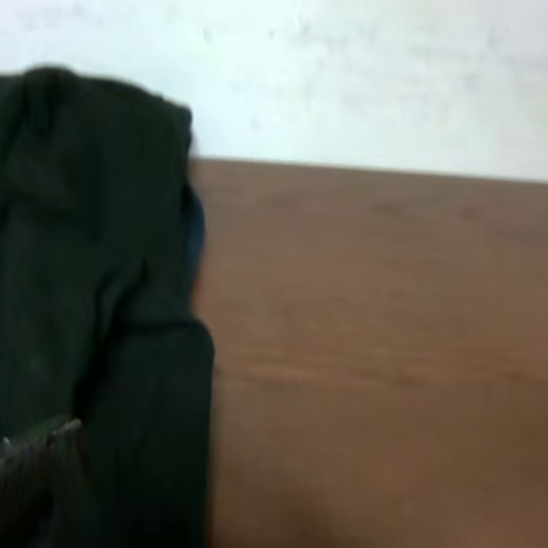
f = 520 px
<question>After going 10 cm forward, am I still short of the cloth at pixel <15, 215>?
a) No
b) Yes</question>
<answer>b) Yes</answer>
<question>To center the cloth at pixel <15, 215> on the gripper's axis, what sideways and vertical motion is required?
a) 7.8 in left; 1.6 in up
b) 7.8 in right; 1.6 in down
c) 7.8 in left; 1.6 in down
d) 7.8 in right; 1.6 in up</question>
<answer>c) 7.8 in left; 1.6 in down</answer>
